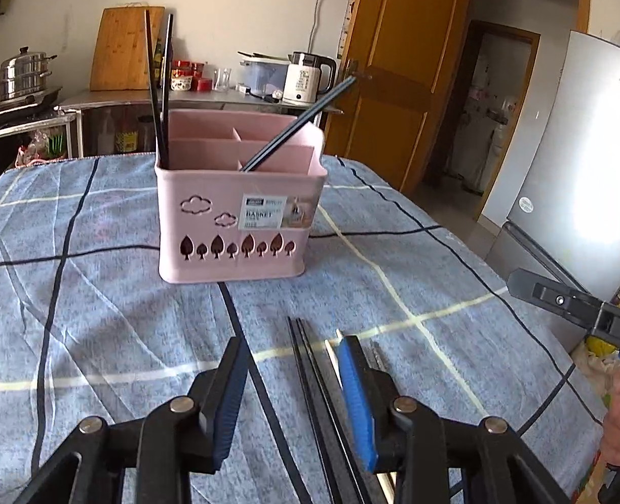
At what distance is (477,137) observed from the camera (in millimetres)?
3265

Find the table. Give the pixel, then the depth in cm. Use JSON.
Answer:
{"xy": [43, 322], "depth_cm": 18.1}

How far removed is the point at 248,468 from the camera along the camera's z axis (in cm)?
15.0

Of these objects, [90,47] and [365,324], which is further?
[90,47]

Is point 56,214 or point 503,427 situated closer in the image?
point 503,427

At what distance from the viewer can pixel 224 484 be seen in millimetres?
138

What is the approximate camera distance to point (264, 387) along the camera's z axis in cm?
20.1

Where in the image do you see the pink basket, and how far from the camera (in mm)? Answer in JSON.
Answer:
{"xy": [240, 216], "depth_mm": 255}

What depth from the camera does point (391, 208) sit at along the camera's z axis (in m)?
0.504

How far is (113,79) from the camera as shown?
42.09 inches

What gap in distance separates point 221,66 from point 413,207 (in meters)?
1.335

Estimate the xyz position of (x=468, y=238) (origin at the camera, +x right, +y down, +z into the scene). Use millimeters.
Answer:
(1311, -119, 2347)

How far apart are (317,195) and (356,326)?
0.397 feet

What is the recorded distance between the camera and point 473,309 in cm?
32.7

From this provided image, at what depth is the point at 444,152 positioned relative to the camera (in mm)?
3129

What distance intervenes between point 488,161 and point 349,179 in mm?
3821

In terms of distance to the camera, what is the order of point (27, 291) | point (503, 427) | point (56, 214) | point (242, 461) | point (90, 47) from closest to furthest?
point (503, 427)
point (242, 461)
point (27, 291)
point (56, 214)
point (90, 47)

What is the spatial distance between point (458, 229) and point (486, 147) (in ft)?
6.063

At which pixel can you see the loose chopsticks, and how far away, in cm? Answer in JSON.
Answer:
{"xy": [330, 403], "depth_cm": 20.0}

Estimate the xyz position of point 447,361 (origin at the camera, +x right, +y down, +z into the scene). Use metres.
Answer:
(0.128, 0.100, 0.256)
